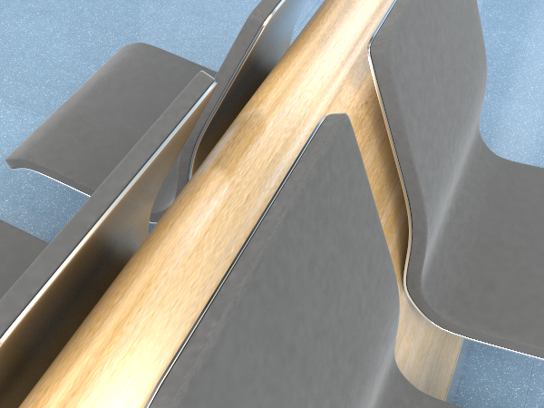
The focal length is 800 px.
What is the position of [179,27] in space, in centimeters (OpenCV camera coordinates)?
(-33, -62, 277)

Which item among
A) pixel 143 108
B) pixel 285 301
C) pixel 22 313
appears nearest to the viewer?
pixel 22 313

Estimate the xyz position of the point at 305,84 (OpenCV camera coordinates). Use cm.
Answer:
(5, -18, 124)

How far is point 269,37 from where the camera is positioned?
1402mm

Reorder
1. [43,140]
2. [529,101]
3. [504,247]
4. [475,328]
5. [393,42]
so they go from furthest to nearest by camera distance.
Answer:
[529,101] > [43,140] > [504,247] > [475,328] > [393,42]

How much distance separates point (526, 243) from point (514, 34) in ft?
4.93

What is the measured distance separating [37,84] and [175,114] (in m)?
1.63

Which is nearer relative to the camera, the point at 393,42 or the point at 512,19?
the point at 393,42

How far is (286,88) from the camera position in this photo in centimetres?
123

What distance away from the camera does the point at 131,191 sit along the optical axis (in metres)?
0.94

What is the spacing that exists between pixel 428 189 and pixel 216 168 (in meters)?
0.39

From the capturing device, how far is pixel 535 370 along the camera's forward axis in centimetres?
185

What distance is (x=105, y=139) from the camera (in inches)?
67.3

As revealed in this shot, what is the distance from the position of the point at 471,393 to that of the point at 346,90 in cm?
86

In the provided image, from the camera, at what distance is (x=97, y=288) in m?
1.22

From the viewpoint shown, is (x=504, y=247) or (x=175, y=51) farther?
(x=175, y=51)

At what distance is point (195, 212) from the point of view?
1032 millimetres

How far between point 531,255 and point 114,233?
2.83 ft

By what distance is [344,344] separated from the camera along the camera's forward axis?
102cm

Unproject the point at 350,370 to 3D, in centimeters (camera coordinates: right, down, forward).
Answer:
(10, 21, 104)

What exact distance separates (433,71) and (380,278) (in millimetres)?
398

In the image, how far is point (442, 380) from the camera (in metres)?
1.70

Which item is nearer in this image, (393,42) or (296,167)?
(296,167)
